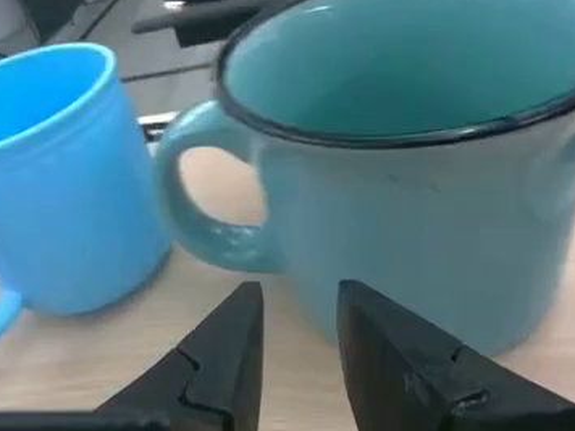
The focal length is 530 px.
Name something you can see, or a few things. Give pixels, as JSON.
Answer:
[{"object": "teal mug", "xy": [425, 126]}]

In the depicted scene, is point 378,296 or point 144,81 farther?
point 144,81

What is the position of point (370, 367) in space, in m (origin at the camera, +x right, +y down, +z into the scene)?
(0.013, 0.025, 0.087)

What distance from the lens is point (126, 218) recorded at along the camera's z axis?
7.67 inches

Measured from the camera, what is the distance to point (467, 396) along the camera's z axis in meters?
0.06

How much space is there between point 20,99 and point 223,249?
11.4 centimetres

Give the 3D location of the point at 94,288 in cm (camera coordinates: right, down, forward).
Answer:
(-7.7, 2.9, 20.3)

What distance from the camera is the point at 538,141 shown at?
116mm

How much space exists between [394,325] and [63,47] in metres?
0.19

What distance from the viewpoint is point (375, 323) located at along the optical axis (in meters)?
0.09

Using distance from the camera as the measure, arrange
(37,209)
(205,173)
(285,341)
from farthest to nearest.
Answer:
1. (205,173)
2. (285,341)
3. (37,209)

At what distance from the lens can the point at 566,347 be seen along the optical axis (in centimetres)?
17.3

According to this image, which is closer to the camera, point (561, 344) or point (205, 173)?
point (561, 344)

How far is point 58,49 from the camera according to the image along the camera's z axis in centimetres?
21.3

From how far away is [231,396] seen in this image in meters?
0.06

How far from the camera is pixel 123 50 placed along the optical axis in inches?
117.42

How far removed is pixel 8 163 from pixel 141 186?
0.05 metres

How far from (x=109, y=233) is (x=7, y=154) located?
0.05 metres
